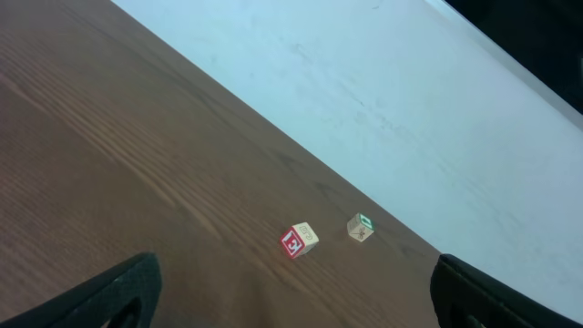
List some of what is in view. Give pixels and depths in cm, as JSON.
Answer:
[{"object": "green-lettered block", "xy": [361, 227], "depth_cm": 47.1}, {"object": "red-faced block", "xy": [293, 241], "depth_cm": 35.7}]

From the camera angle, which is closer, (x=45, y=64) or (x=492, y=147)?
(x=45, y=64)

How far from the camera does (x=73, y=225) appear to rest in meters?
0.237

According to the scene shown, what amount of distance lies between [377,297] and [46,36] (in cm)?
56.9

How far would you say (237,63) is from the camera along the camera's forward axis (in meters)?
0.630

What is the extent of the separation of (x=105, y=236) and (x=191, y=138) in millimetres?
198

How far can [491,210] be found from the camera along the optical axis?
63.4 centimetres

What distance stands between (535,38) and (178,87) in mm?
630

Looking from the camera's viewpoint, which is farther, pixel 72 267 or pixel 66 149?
pixel 66 149

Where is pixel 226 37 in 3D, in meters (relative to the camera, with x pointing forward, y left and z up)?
(0.614, 0.140, 0.263)

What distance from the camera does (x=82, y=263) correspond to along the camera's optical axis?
22.1cm

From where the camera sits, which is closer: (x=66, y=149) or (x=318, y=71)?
(x=66, y=149)

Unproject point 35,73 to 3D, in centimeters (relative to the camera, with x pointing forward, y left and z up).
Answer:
(33.3, 29.3, 10.3)

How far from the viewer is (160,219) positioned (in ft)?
0.954

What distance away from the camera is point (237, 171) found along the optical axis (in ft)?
1.395

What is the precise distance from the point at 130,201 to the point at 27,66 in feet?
0.692

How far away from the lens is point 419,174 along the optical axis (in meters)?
0.636

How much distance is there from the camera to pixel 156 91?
0.455 meters
